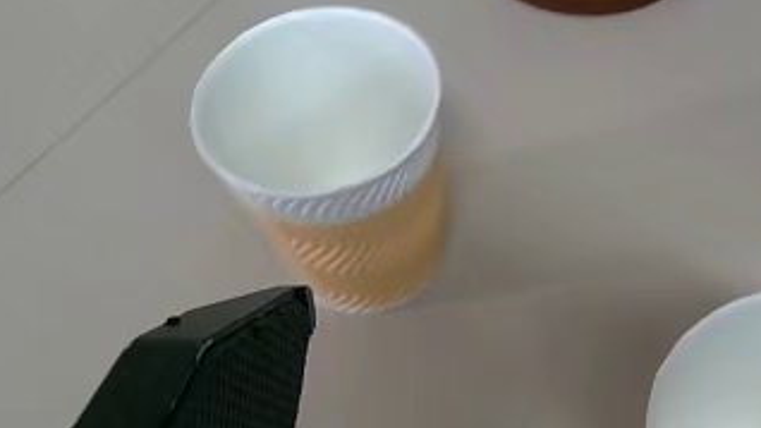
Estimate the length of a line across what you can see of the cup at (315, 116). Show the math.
Actual span ≈ 9.6 cm
Opposite edges: (309, 11), (328, 304)
Span in pixels = sqrt((328 - 309)^2 + (304 - 11)^2) = 294 px
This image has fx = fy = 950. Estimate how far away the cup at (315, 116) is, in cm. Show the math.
Distance = focal length * actual span / span in pixels = 950 * 9.6 / 294 = 31.0 cm
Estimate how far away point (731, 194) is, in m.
0.356
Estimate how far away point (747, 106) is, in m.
0.377
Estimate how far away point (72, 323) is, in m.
0.347
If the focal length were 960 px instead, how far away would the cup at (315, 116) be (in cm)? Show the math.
Distance = focal length * actual span / span in pixels = 960 * 9.6 / 294 = 31.3 cm
